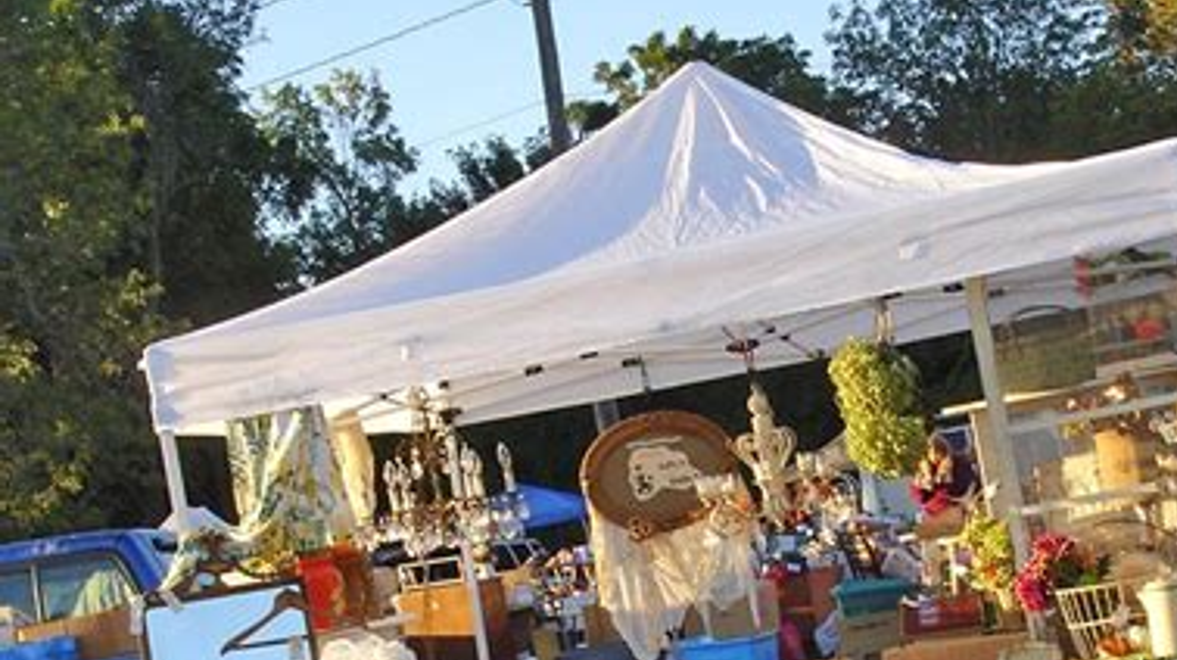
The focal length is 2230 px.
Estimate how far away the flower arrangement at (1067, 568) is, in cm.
725.4
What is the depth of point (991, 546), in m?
8.180
